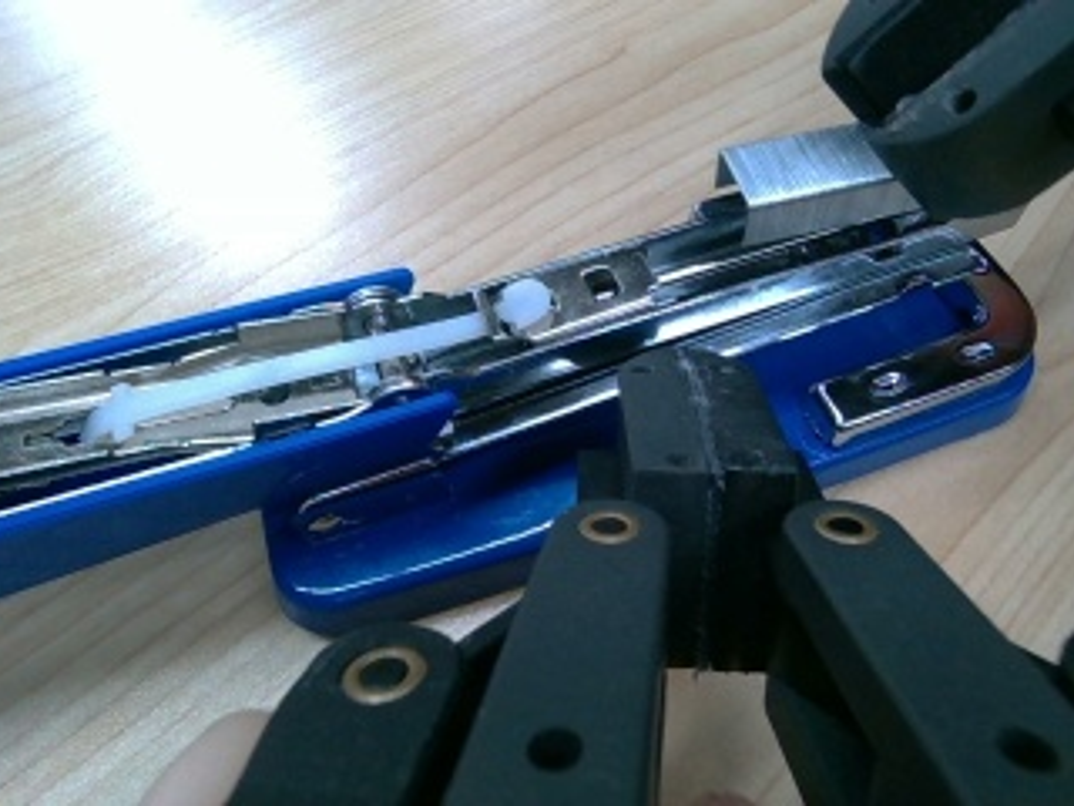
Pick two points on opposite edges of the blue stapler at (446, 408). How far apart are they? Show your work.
Actual size ≈ 4.8 cm
Edge pixels: (408, 273), (498, 589)
Size in pixels = √((498 - 408)² + (589 - 273)²) = 329 px
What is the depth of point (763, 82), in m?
0.190
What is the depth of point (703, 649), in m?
0.071
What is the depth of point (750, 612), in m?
0.070
